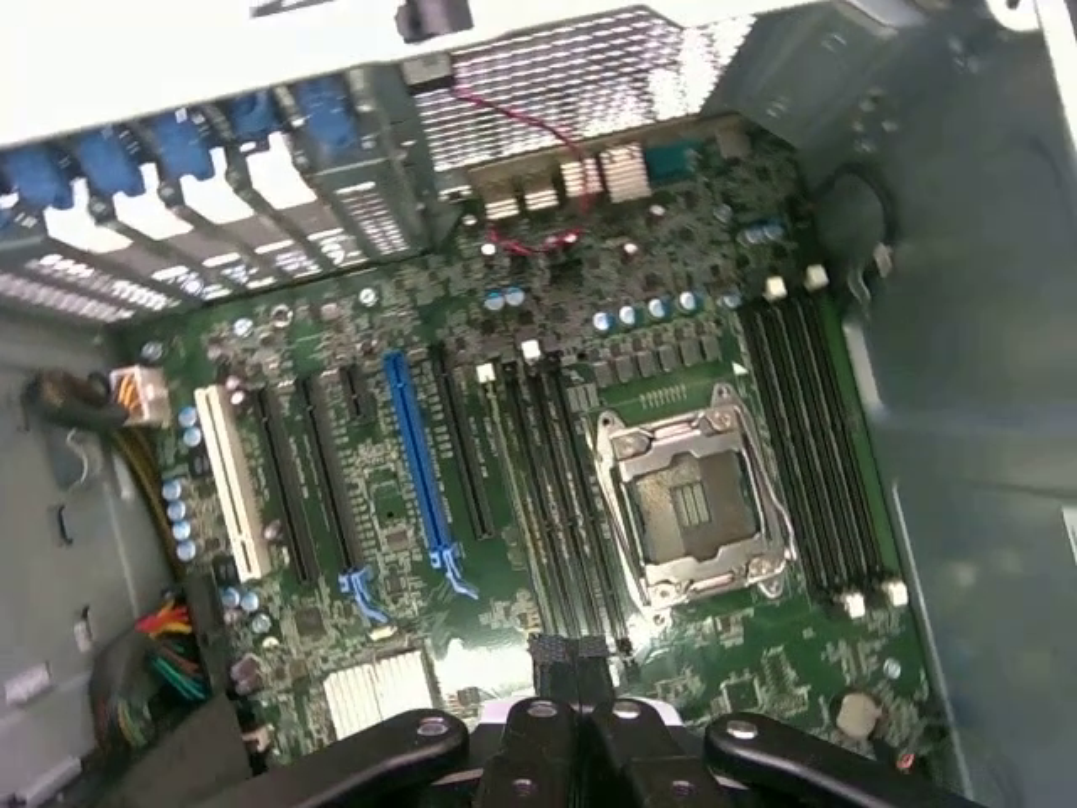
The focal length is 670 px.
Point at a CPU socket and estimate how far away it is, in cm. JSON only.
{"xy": [700, 520], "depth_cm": 30.7}
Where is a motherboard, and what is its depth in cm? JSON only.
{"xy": [574, 421], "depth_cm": 30.6}
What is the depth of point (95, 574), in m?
0.250
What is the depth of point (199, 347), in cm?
30.1
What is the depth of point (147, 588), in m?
0.278
